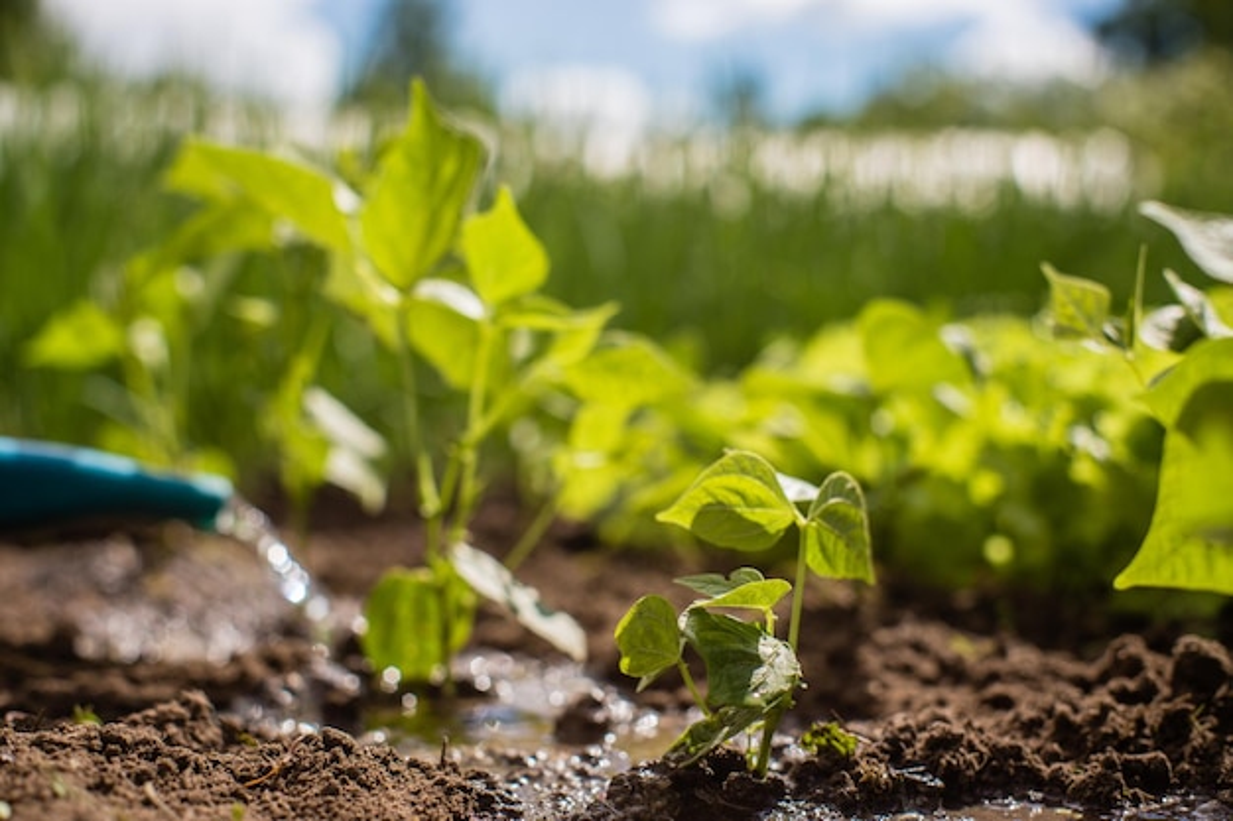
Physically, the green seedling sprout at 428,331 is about 25.3 cm in length.
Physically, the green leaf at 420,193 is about 8.0 cm in length.
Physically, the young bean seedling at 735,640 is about 10.3 cm in length.
